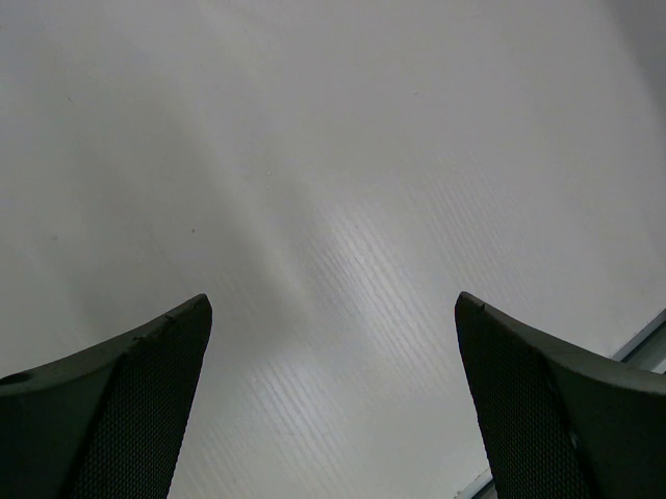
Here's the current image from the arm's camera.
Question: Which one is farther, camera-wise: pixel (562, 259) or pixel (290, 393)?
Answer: Pixel (562, 259).

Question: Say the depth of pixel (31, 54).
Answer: ~213 mm.

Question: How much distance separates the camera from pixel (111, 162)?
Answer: ~220 mm.

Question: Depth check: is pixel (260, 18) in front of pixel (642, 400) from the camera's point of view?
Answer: No.

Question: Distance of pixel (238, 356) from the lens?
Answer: ~231 mm.

